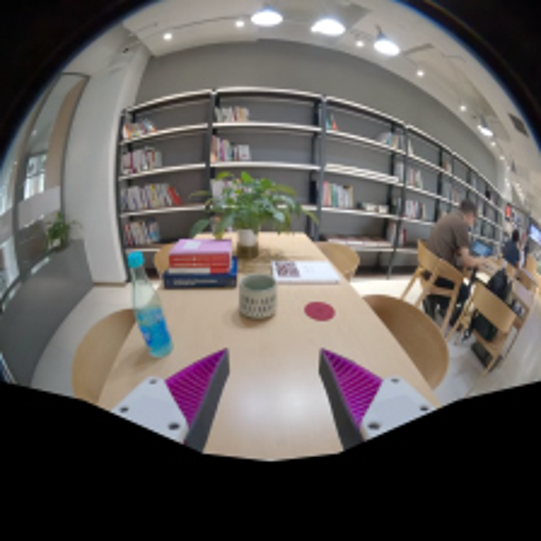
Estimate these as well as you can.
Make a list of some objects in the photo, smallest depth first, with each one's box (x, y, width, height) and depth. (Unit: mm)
blue plastic bottle: [128, 251, 46, 106], 344 mm
gray patterned cup: [239, 275, 36, 44], 500 mm
wooden chair: [365, 295, 84, 94], 537 mm
red round coaster: [304, 302, 32, 19], 584 mm
dark blue book: [162, 256, 75, 34], 646 mm
wooden chair: [155, 244, 19, 34], 1004 mm
wooden chair: [316, 242, 44, 38], 1179 mm
wooden chair: [401, 242, 63, 91], 1319 mm
red book: [167, 186, 17, 19], 1936 mm
black metal bookshelf: [116, 87, 389, 188], 1979 mm

